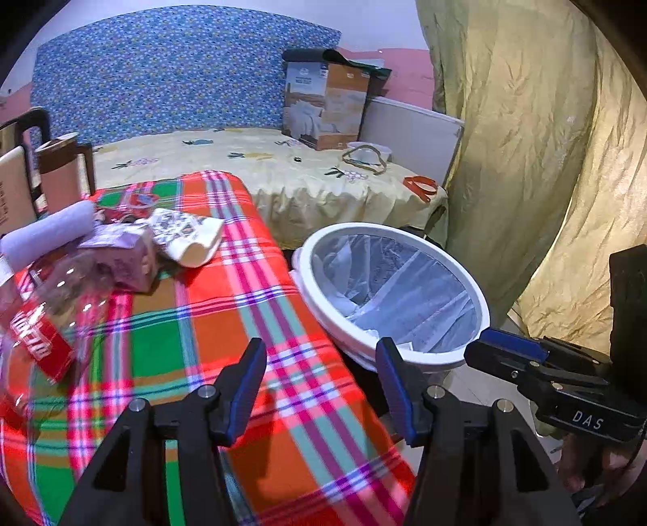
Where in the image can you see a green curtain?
(526, 162)

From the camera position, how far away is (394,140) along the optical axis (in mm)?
1136

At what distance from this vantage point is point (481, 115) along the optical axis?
26.56 inches

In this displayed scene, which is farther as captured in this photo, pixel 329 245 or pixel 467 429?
pixel 329 245

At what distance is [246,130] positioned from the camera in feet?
4.018

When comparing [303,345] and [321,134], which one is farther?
[321,134]

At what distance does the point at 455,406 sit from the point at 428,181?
1.035 metres

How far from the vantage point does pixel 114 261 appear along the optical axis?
0.154 metres

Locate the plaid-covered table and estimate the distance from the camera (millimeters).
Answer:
(243, 324), 187 millimeters

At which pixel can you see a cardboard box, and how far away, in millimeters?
(324, 105), 1013 millimeters

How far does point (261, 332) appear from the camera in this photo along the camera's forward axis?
7.27 inches

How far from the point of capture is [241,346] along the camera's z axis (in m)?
0.172

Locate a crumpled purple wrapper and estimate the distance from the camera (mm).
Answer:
(125,255), 154 mm

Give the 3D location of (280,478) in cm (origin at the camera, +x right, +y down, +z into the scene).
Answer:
(-2.2, 11.1, 10.6)

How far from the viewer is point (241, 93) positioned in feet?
3.584

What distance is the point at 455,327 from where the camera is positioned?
301mm

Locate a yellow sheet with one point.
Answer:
(259, 170)

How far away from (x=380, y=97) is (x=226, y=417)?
155.6 centimetres

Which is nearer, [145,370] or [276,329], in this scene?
[145,370]

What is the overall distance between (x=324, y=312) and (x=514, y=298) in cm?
101.8

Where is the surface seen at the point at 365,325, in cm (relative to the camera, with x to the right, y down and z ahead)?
(7.6, 7.8, 40.8)

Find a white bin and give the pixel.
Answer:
(409, 356)

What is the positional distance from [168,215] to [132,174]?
24.38 inches
